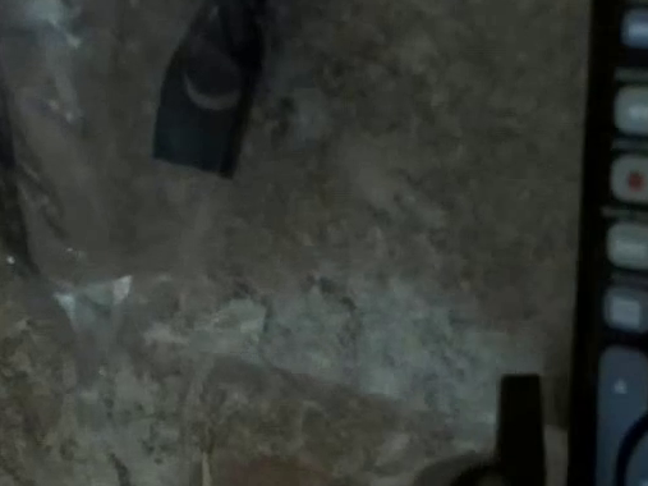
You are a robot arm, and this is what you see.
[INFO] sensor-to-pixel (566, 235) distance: 0.161 metres
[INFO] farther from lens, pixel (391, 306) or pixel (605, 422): Pixel (391, 306)
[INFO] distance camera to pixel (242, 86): 0.176 metres
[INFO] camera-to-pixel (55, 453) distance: 0.238 metres
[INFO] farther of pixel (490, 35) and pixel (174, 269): Pixel (174, 269)
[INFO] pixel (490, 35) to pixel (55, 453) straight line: 0.147 metres
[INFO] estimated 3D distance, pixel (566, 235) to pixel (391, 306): 0.039 metres
